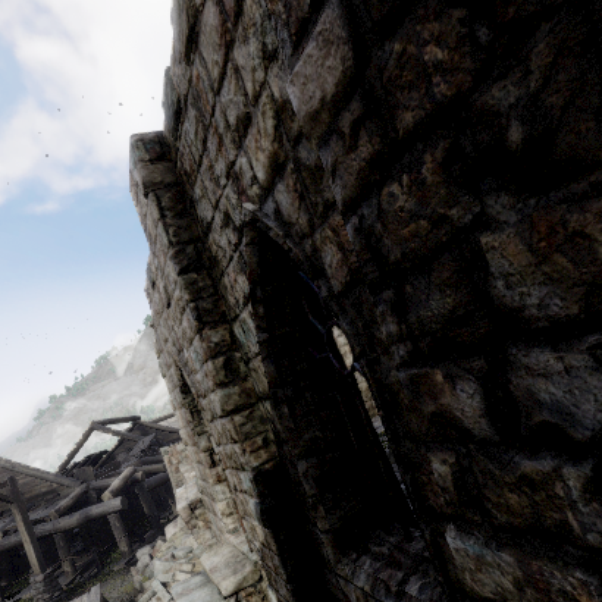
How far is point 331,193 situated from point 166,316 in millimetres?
7460

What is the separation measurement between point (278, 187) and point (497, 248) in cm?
229

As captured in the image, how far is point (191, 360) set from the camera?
640 centimetres

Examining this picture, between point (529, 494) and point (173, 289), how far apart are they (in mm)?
5257

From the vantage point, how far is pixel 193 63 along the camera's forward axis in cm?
432

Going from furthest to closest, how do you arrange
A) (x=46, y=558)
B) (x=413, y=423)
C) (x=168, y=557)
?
(x=46, y=558)
(x=168, y=557)
(x=413, y=423)

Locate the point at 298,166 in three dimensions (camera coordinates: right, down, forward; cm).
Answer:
(0, -80, 304)

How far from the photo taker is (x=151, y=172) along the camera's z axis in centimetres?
575

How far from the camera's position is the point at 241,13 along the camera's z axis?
323 centimetres

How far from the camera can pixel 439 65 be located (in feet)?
4.42

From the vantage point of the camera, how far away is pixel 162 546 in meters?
16.7

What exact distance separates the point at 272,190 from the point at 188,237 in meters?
2.44

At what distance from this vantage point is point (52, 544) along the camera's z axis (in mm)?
21353

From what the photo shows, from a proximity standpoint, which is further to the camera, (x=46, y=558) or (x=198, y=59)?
(x=46, y=558)

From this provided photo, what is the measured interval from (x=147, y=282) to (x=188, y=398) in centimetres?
263

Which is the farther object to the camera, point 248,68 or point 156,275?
point 156,275

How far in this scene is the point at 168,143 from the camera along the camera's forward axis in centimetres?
583

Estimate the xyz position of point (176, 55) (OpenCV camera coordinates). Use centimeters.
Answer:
(-106, -214, 465)

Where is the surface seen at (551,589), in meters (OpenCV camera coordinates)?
(0.80, 0.92, 1.31)

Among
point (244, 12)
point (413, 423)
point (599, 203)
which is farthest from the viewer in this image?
point (244, 12)

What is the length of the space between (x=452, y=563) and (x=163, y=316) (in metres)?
8.36

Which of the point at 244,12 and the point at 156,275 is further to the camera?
the point at 156,275

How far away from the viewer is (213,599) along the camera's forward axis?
8.15 metres
